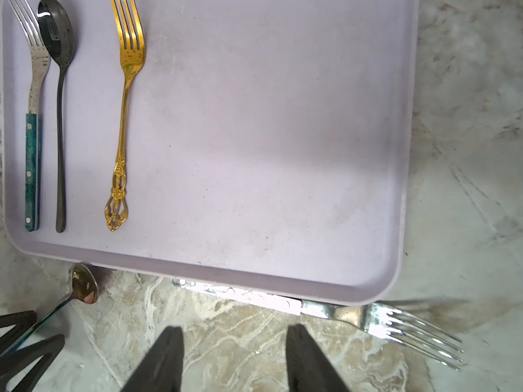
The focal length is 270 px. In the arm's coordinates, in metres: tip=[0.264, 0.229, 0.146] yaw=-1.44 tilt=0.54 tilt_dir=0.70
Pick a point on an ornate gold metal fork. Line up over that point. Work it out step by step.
Ornate gold metal fork: at (123, 5)
Where the gripper would land: (285, 251)
Error right in the picture ≈ -0.141 m
Error up in the picture ≈ 0.196 m
Picture right, in the arm's axes = (cos(yaw), sin(yaw)) = (cos(-1.44), sin(-1.44)) = (0.130, -0.991)
Picture up, in the arm's axes = (-sin(yaw), cos(yaw)) = (0.991, 0.130)
Move = error right · picture right + error up · picture up = -0.141 · (0.130, -0.991) + 0.196 · (0.991, 0.130) = (0.176, 0.165) m
Goal = tip + move = (0.264, 0.229) + (0.176, 0.165) = (0.440, 0.394) m
Length of the move = √(0.176² + 0.165²) = 0.241 m
Lined up already (within 0.02 m)? 0.241 ≥ 0.02, so no
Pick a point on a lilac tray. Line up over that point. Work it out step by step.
Lilac tray: at (269, 129)
Where the gripper would land: (285, 251)
Error right in the picture ≈ -0.013 m
Error up in the picture ≈ 0.092 m
Picture right, in the arm's axes = (cos(yaw), sin(yaw)) = (cos(-1.44), sin(-1.44)) = (0.130, -0.991)
Picture up, in the arm's axes = (-sin(yaw), cos(yaw)) = (0.991, 0.130)
Move = error right · picture right + error up · picture up = -0.013 · (0.130, -0.991) + 0.092 · (0.991, 0.130) = (0.089, 0.025) m
Goal = tip + move = (0.264, 0.229) + (0.089, 0.025) = (0.353, 0.254) m
Length of the move = √(0.089² + 0.025²) = 0.092 m
Lined up already (within 0.02 m)? 0.092 ≥ 0.02, so no
